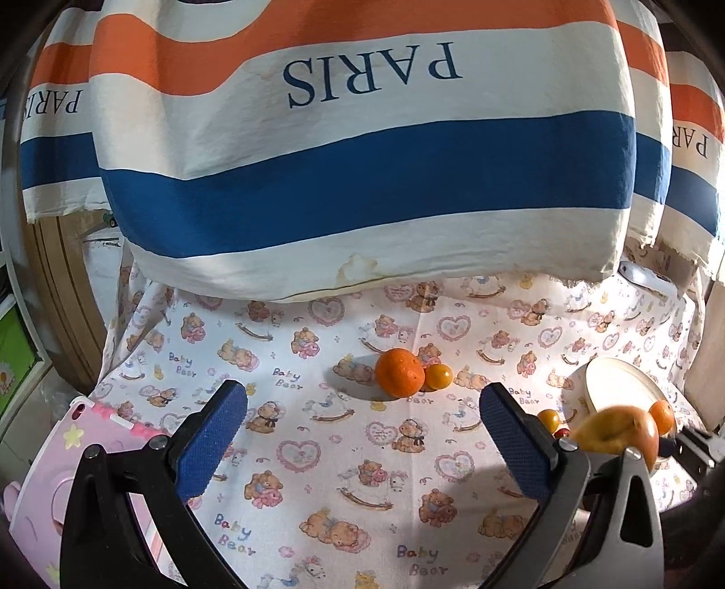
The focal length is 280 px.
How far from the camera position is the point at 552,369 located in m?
0.29

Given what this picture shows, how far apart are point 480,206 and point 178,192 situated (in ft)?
0.70

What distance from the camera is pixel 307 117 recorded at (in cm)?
15.4

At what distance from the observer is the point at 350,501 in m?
0.17

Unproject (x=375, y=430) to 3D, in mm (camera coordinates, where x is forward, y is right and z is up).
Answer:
(232, 13, -115)

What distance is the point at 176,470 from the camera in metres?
0.05

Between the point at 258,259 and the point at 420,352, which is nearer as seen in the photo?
the point at 258,259

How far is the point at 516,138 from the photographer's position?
0.460ft

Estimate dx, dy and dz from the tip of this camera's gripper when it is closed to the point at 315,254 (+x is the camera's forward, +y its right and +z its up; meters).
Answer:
(0.057, -0.031, 0.067)

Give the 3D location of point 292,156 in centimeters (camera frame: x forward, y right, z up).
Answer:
(16.8, -4.7, 10.0)

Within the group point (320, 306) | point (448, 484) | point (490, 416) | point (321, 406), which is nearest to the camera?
point (490, 416)

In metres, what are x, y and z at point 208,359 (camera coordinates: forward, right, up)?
(0.281, -0.174, -0.065)

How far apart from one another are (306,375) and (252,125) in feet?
0.78

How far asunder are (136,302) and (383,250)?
0.985 feet

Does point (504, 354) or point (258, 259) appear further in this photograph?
point (504, 354)

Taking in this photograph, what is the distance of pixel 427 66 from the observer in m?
0.14

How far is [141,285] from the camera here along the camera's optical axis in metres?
0.26

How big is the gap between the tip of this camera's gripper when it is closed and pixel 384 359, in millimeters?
132

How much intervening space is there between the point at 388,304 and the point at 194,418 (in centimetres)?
21.8

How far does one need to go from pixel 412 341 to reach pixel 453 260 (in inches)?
5.03

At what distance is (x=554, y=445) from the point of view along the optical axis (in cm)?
6.1

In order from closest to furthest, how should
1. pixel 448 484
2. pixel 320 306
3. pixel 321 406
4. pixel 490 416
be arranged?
pixel 490 416
pixel 448 484
pixel 321 406
pixel 320 306

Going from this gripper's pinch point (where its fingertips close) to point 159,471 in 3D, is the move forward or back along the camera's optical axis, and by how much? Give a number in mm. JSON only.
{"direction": "back", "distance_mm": 82}

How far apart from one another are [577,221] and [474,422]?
204mm

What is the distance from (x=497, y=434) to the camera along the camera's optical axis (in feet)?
0.29

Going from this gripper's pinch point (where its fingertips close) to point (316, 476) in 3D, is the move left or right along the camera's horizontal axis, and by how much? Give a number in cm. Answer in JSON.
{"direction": "left", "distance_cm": 3.5}
